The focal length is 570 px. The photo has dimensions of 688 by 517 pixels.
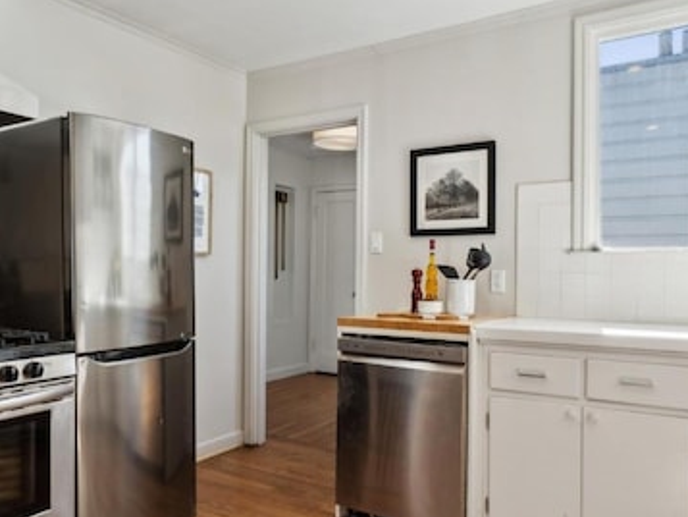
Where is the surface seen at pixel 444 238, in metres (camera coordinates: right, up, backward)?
(0.56, 0.11, -3.12)

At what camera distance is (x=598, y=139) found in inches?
107

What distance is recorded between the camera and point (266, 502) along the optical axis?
9.46 feet

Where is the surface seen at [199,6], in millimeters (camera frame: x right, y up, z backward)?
(-722, 1267, -2963)

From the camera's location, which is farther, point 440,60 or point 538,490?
point 440,60

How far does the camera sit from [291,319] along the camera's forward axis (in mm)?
6346

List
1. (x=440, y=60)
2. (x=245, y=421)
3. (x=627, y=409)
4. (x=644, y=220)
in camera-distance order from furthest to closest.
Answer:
(x=245, y=421)
(x=440, y=60)
(x=644, y=220)
(x=627, y=409)

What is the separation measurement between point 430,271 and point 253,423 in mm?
1735

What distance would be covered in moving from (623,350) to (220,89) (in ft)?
9.45

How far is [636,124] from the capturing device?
2.68m

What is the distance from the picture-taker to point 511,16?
9.57 ft

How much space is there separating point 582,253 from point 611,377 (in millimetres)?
794

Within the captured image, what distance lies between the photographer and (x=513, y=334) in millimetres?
2283

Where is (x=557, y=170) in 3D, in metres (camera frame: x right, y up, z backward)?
(1.07, 0.43, -2.80)

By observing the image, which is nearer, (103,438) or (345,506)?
(103,438)

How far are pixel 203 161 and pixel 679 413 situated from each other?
288 centimetres

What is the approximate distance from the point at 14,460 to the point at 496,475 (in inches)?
70.9

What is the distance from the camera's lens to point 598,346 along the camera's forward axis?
6.95 ft

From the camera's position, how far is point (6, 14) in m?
2.68

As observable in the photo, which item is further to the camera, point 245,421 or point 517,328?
point 245,421

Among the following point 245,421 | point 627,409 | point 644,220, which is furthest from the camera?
point 245,421

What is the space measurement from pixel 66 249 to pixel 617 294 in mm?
2372

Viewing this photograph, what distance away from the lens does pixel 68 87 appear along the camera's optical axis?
291 cm
